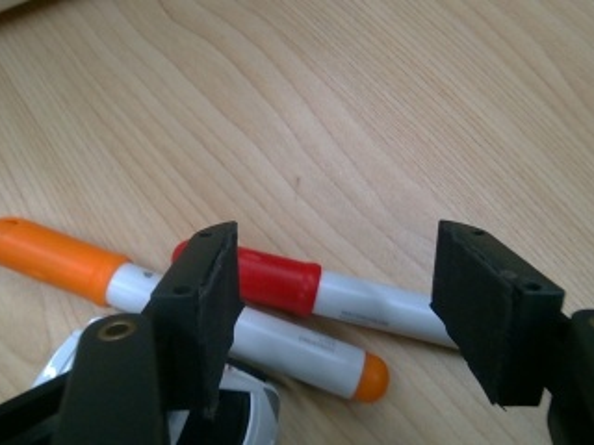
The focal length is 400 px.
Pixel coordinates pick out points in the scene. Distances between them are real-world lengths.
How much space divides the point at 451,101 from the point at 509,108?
25 millimetres

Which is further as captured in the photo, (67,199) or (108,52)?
(108,52)

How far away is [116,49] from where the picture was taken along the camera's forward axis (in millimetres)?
170

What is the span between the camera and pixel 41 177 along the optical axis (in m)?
0.149

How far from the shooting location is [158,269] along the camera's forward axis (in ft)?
0.459

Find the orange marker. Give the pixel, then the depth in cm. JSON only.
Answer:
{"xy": [69, 260], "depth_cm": 12.7}

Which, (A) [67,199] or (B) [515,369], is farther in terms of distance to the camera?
(A) [67,199]

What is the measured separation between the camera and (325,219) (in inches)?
5.88

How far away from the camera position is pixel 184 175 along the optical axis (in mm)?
152

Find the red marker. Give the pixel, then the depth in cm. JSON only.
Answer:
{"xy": [320, 286], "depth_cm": 12.8}

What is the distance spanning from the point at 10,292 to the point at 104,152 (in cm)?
5.8

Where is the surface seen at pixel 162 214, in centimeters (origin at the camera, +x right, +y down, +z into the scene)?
(-4.9, -0.3, 14.7)

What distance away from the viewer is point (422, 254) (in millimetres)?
147

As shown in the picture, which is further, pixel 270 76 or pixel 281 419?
pixel 270 76

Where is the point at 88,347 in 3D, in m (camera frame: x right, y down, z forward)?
(-0.031, 0.019, 0.061)

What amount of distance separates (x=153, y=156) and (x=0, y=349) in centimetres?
8.1

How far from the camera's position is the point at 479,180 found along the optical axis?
0.159 m

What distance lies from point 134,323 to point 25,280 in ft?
0.314

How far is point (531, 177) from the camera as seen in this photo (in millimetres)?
160
